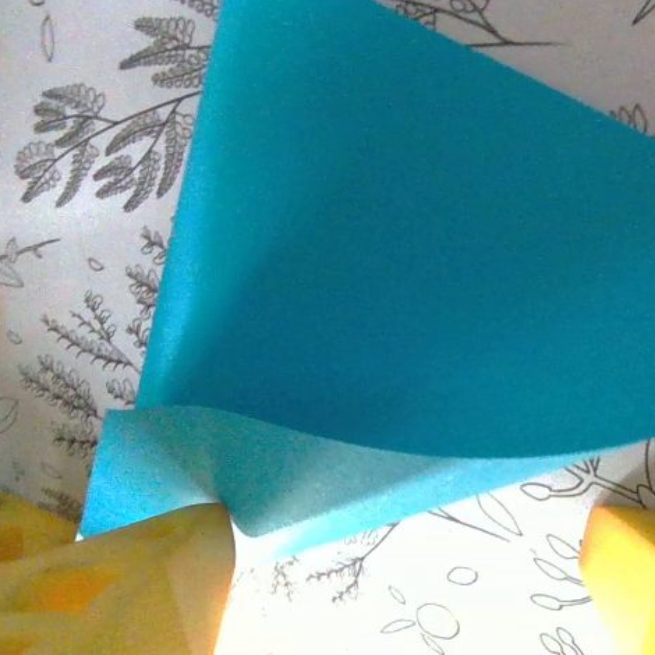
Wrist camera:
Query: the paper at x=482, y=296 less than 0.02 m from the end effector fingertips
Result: No
